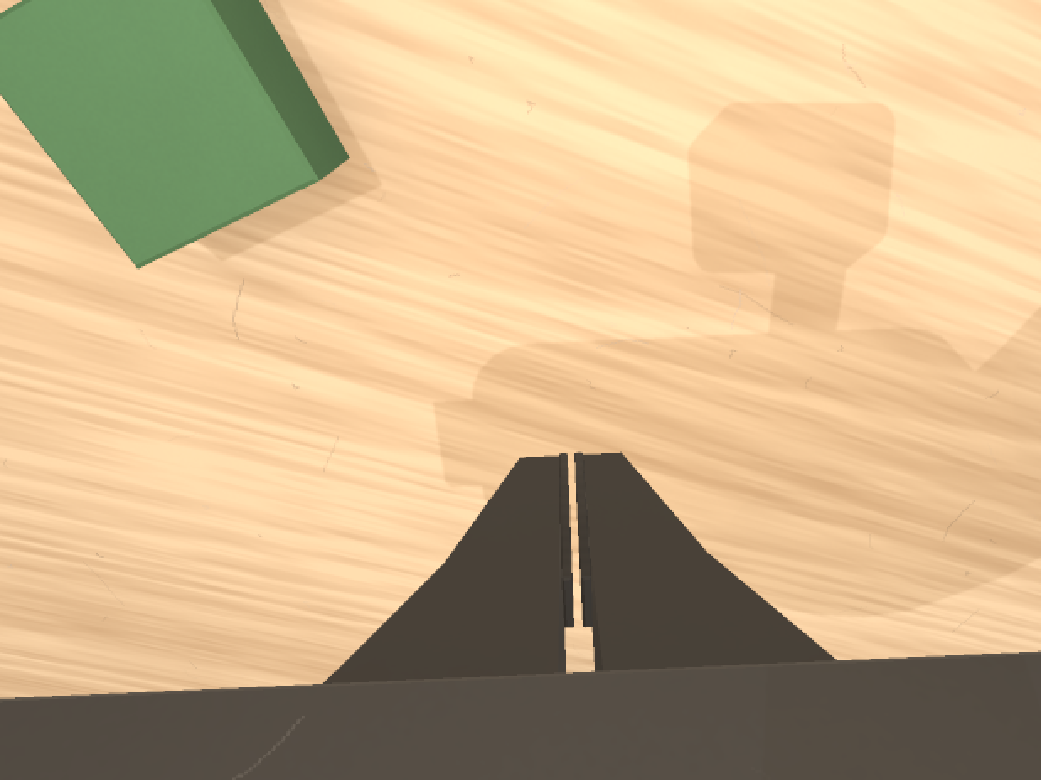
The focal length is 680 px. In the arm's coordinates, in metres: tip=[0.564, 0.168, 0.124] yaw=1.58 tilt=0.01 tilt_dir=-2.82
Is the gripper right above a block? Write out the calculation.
Block: pixel (159, 106)
Spot straight below the gripper: (565, 307)
Error right in the image ≈ -0.067 m
Error up in the image ≈ 0.049 m
Image right, in the arm's axes = (cos(yaw), sin(yaw)) = (cos(1.58), sin(1.58)) = (-0.009, 1.000)
Image up, in the arm's axes = (-sin(yaw), cos(yaw)) = (-1.000, -0.009)
Move = error right × image right + error up × image up = -0.067 × (-0.009, 1.000) + 0.049 × (-1.000, -0.009) = (-0.048, -0.067) m
Target = tip + move = (0.564, 0.168) + (-0.048, -0.067) = (0.516, 0.101) m
Distance to move = √((-0.048)² + (-0.067)²) = 0.082 m
Lined up (within 0.02 m)? 0.082 ≥ 0.02, so no
